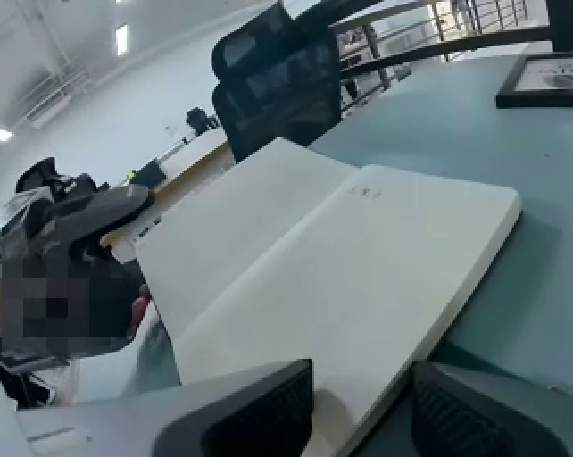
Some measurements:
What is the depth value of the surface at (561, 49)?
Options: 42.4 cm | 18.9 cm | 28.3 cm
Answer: 28.3 cm
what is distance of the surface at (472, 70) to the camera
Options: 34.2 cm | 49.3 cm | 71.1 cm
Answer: 34.2 cm
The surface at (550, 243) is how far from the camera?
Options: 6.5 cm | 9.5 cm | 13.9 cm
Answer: 9.5 cm
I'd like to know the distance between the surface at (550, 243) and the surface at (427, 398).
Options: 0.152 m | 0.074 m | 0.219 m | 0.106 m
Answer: 0.106 m
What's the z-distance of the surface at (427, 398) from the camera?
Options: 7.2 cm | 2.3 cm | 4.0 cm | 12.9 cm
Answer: 7.2 cm
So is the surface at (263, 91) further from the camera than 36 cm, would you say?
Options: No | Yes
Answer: Yes
